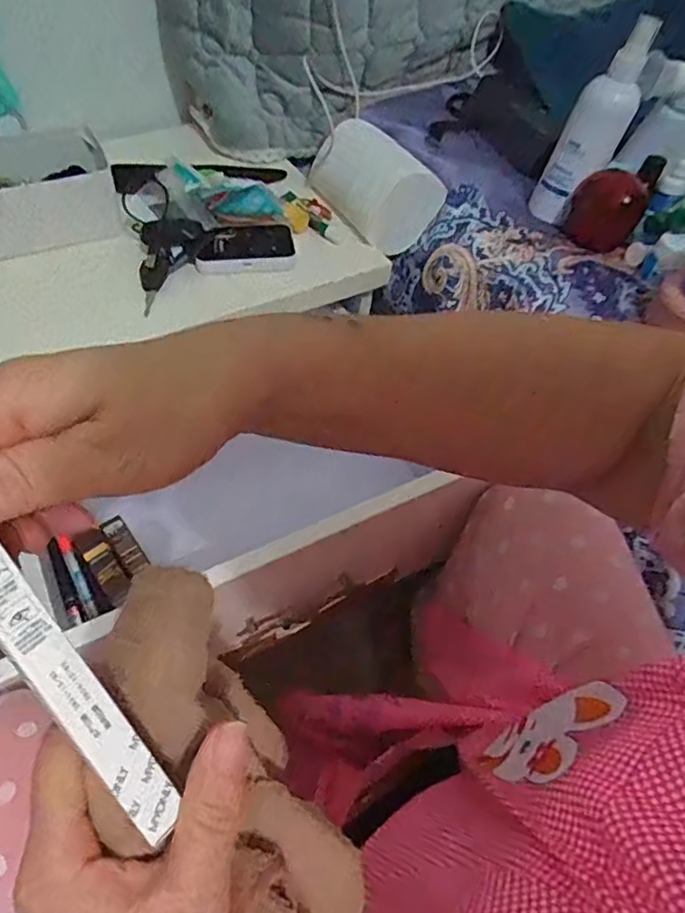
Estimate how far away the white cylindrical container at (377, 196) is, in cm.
66.9
